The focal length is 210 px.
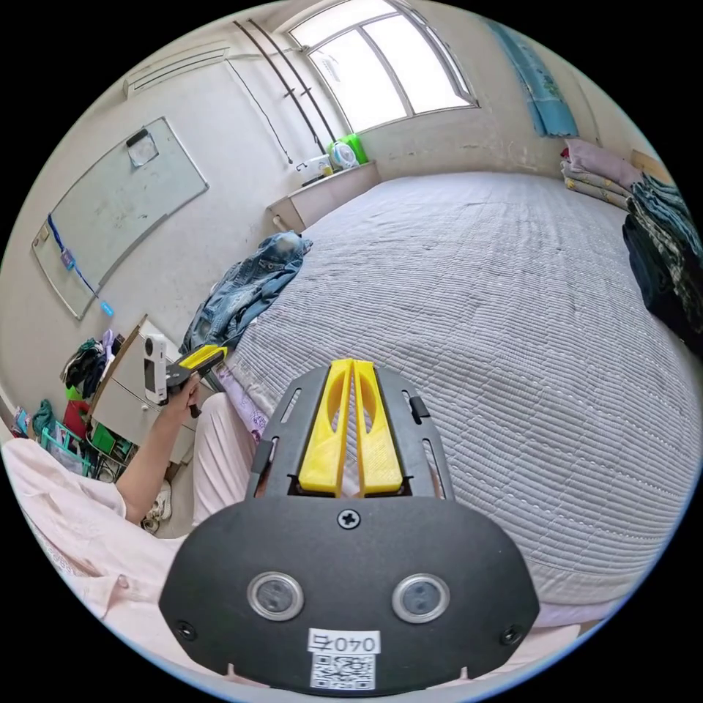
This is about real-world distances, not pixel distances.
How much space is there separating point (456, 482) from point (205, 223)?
178.6cm

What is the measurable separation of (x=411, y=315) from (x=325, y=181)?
1601mm

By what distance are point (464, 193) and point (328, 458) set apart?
1.21m

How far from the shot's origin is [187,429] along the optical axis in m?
0.92

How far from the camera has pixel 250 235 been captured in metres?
1.28

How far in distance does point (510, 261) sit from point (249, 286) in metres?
0.78

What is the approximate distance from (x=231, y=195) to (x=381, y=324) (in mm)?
1653

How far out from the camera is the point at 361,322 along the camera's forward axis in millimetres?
369

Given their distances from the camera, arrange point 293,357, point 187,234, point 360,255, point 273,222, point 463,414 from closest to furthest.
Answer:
point 463,414
point 293,357
point 360,255
point 187,234
point 273,222

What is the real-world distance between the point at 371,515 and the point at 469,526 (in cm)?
2.8

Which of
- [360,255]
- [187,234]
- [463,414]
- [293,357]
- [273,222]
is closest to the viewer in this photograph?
[463,414]

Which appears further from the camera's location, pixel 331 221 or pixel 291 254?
pixel 331 221

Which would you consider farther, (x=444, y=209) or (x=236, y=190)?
(x=236, y=190)

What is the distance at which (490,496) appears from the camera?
0.14 metres

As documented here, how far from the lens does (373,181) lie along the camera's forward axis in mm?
1507

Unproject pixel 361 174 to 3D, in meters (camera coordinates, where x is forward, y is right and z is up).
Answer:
(1.404, 0.066, 1.665)

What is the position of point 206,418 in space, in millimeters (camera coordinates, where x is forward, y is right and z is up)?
(373, -326, -128)

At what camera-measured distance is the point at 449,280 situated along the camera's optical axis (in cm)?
35.9

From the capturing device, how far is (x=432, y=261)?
43.0 centimetres

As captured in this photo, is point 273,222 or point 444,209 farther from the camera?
point 273,222

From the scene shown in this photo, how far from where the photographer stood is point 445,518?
42mm

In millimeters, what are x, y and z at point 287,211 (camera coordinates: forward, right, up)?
(1228, -487, 1079)

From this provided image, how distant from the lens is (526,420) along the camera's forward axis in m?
0.18
